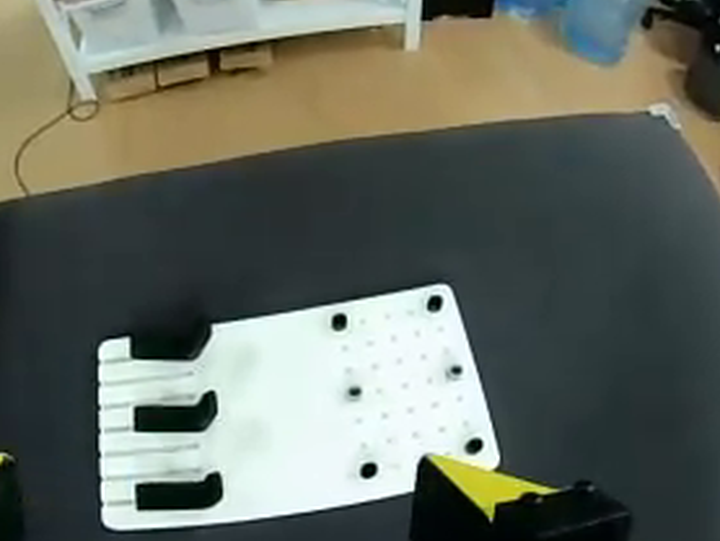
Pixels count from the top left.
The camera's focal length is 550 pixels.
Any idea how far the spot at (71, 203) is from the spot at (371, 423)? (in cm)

36.7 centimeters

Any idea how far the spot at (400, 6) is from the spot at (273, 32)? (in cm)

44.3 centimeters

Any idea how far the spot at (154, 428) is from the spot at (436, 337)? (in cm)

22.6 centimeters

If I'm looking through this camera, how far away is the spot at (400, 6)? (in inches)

66.9 inches

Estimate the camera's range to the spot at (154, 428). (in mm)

361 millimeters

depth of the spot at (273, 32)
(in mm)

1624 millimeters

